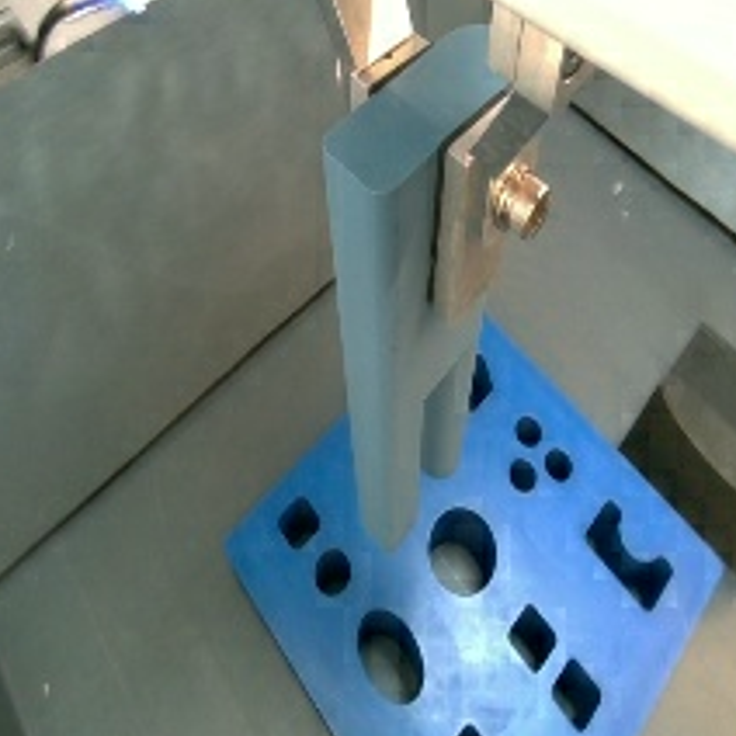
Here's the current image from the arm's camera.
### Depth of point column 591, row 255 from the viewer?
In camera coordinates, point column 591, row 255 has a depth of 50.7 centimeters.

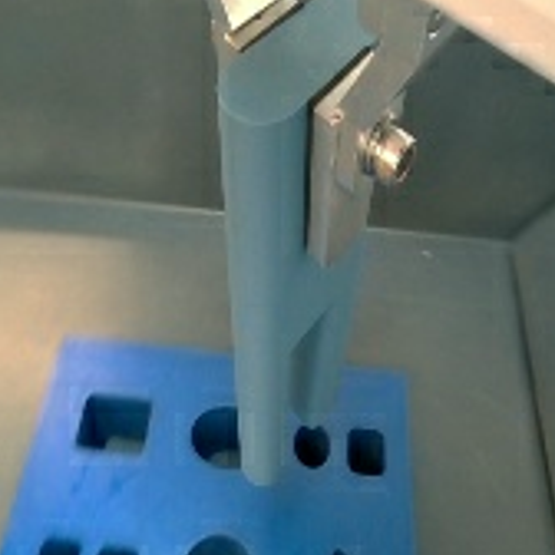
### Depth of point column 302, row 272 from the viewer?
In camera coordinates, point column 302, row 272 has a depth of 15.2 centimeters.

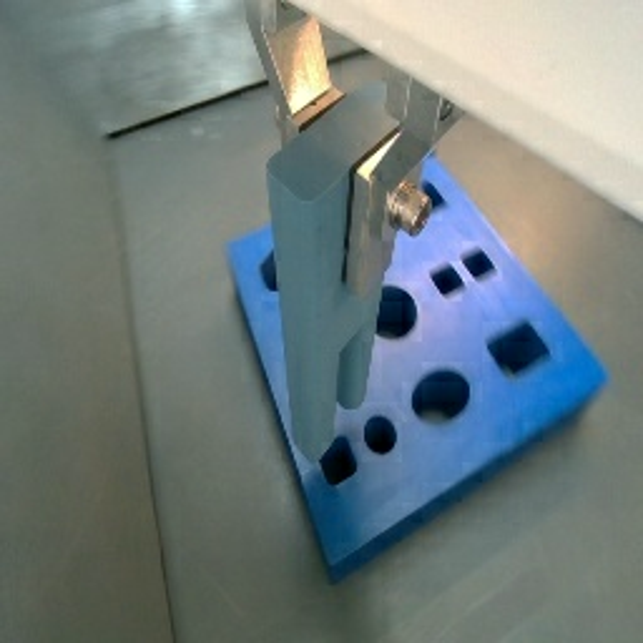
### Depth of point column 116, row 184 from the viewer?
In camera coordinates, point column 116, row 184 has a depth of 48.8 centimeters.

